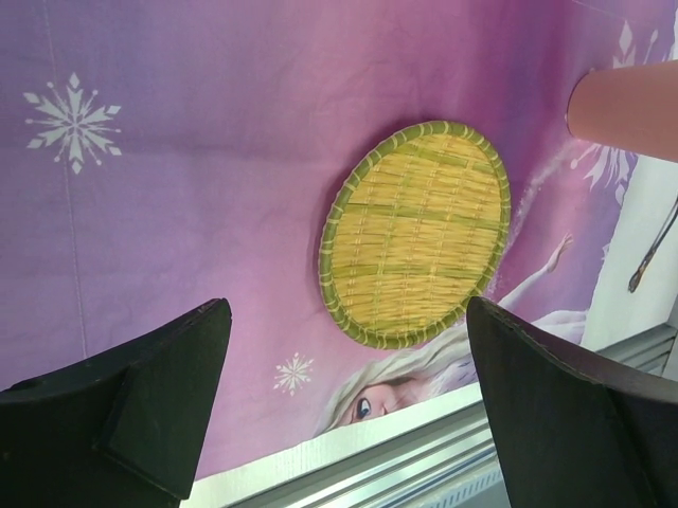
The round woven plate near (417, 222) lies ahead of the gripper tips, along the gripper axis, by 14 centimeters.
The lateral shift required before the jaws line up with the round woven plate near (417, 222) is 5 centimeters right.
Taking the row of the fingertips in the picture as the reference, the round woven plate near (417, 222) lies above it.
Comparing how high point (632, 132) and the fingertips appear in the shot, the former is higher.
